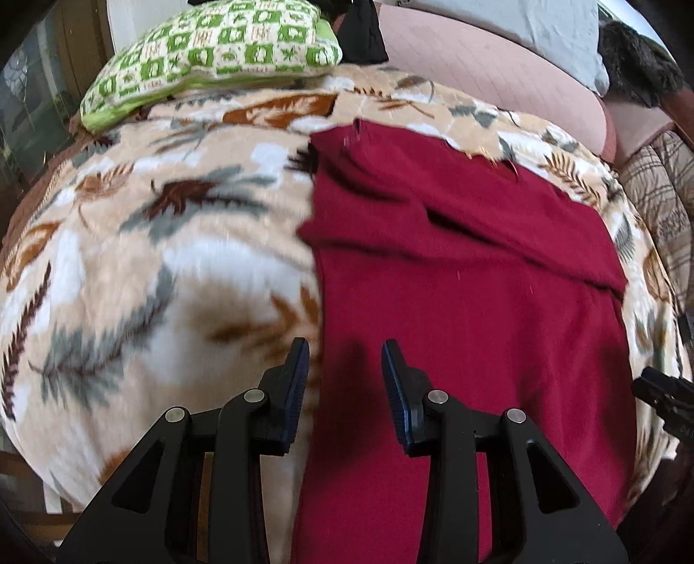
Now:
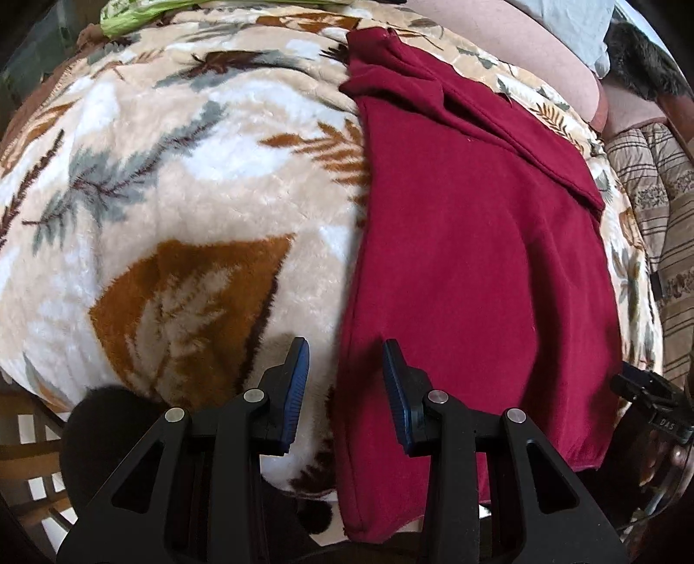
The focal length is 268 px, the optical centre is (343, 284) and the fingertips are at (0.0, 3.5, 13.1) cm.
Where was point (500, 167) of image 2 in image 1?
[498, 299]
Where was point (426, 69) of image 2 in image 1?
[403, 181]
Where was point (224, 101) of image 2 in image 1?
[174, 270]
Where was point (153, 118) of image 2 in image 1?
[117, 282]
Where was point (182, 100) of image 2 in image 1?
[140, 260]
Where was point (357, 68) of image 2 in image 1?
[319, 198]
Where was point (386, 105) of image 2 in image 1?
[349, 257]
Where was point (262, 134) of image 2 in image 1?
[208, 326]
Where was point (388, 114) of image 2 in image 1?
[350, 272]
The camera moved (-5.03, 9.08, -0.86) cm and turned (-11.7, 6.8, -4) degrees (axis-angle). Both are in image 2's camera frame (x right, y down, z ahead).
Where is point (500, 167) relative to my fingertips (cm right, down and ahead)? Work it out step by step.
Match in image 1: (498, 299)
Lens distortion: too large to triangulate
Estimated depth ~ 19.9 cm
Right of the camera ~ 14.5 cm
Down from the camera ~ -10.8 cm
From the fingertips = (right, down, depth) - fingertips = (14.5, -10.8, 19.9) - (0.0, 3.5, 13.1) = (14.5, -14.3, 6.8) cm
Is that point where the fingertips would close? no
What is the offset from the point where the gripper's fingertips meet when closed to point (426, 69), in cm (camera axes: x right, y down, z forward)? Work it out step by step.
Match in image 1: (403, 181)
Lens distortion: too large to triangulate
Estimated depth ~ 18.4 cm
Right of the camera ~ 7.9 cm
Down from the camera ~ -20.5 cm
From the fingertips = (right, down, depth) - fingertips = (7.9, -20.5, 18.4) - (0.0, 3.5, 13.1) = (7.9, -24.0, 5.3) cm
Is that point where the fingertips would close? no
